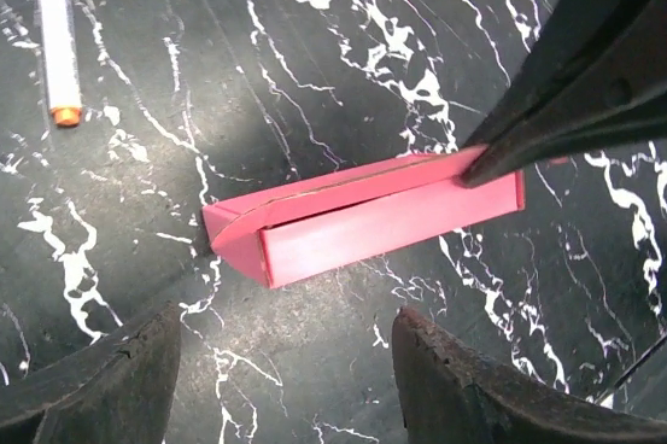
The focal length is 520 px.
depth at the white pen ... 9.2 in
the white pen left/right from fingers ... left: 4.1 in
